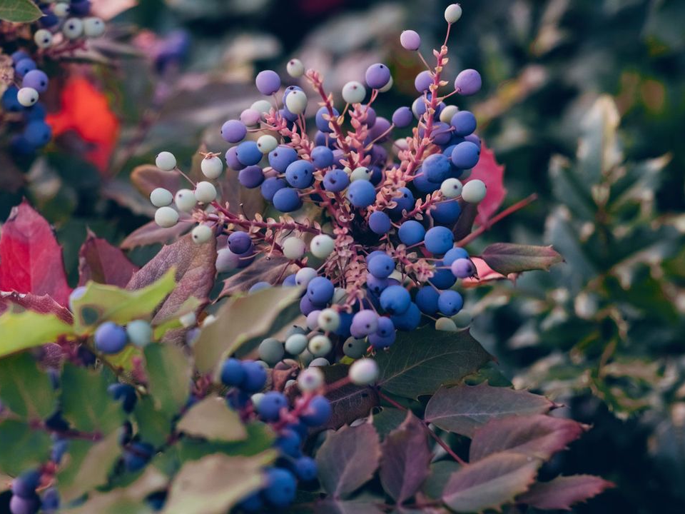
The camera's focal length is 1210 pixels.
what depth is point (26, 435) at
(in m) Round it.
I'd say 0.39 meters.

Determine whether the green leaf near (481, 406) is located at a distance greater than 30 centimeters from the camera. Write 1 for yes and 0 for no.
1

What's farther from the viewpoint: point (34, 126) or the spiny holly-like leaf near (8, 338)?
Point (34, 126) is the more distant one.

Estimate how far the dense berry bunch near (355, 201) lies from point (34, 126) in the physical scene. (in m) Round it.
Roughly 0.19 meters.

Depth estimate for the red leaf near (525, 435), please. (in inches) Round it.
Somewhere near 17 inches.

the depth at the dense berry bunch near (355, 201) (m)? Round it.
Roughly 0.43 meters.

